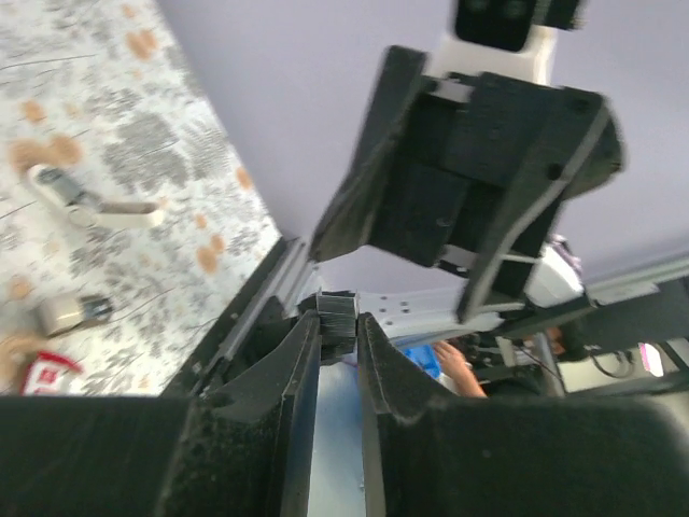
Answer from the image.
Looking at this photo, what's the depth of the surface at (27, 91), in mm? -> 382 millimetres
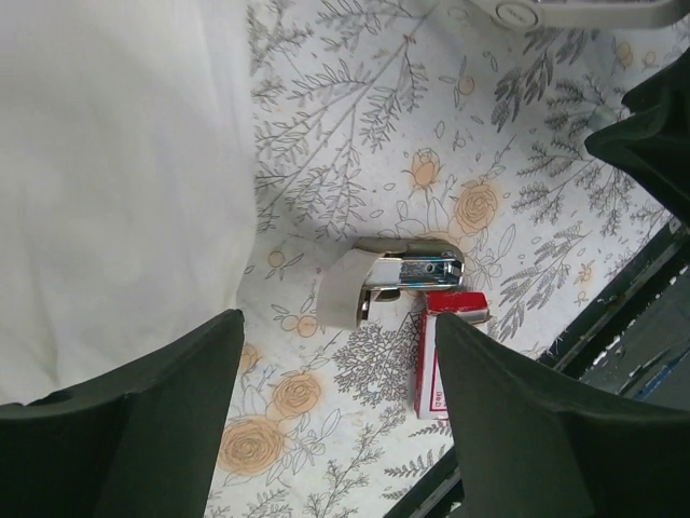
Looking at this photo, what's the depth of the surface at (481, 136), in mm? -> 224 millimetres
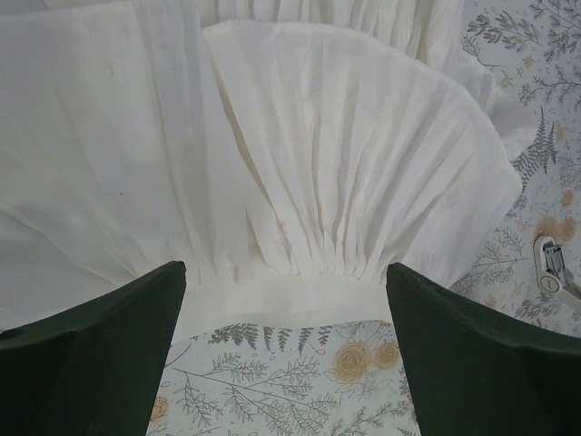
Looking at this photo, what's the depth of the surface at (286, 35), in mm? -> 240 millimetres
